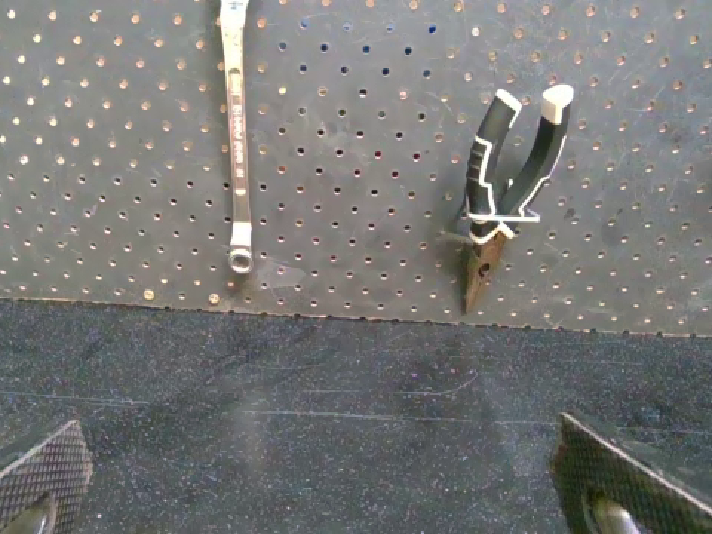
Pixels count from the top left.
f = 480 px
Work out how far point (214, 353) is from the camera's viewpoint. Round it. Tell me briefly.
0.33 m, roughly.

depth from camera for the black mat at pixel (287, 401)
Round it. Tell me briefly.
0.30 m or so.

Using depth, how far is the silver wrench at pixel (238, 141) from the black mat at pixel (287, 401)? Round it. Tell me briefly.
The distance is about 0.17 m.

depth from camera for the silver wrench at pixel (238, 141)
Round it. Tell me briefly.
About 0.30 m from the camera.

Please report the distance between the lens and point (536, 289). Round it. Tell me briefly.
The depth is 0.38 m.

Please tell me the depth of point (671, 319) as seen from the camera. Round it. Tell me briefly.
That's 0.39 m.

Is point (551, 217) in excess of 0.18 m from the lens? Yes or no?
Yes

